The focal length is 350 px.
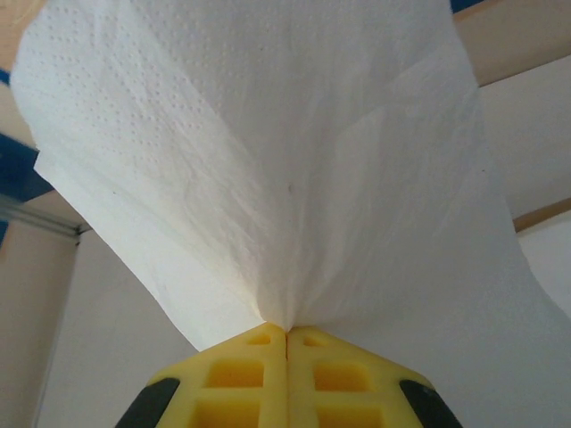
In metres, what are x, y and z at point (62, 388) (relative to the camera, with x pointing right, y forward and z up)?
(-0.449, 0.705, -0.354)

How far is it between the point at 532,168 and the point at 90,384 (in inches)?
32.00

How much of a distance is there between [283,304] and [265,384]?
25 mm

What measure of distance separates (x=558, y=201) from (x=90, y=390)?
0.812 meters

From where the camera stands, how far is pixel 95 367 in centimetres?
68.0

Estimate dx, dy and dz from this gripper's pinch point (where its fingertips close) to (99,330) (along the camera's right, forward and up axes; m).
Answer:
(-0.379, 0.620, -0.205)

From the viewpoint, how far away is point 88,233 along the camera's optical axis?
87.2 centimetres

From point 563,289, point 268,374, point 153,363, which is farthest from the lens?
point 153,363

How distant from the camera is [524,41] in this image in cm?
44.3

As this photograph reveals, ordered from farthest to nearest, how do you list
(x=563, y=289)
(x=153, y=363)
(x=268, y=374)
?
(x=153, y=363) → (x=563, y=289) → (x=268, y=374)

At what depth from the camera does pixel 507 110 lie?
1.505 feet

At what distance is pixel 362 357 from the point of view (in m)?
0.071

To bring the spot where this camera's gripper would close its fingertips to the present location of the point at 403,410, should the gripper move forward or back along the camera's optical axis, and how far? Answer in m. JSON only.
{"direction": "back", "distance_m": 0.040}

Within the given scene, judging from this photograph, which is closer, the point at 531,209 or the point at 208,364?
the point at 208,364

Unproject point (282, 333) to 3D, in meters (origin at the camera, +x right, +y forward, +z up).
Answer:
(0.000, 0.083, -0.028)

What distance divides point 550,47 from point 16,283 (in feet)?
3.596

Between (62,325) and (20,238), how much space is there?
23.8cm

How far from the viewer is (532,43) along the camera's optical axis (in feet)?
1.462

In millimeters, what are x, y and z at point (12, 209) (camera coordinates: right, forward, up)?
(-636, 815, 12)

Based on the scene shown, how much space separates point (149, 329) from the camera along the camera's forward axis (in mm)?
642

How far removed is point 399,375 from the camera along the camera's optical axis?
0.064 metres

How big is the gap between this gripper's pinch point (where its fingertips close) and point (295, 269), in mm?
22

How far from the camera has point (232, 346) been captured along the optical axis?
0.248ft

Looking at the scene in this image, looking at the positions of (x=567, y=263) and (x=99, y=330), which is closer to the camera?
(x=567, y=263)

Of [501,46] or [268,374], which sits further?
[501,46]

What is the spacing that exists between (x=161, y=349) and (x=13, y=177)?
0.481 metres

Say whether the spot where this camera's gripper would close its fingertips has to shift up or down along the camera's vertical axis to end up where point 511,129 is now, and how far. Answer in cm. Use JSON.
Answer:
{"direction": "up", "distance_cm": 14.2}
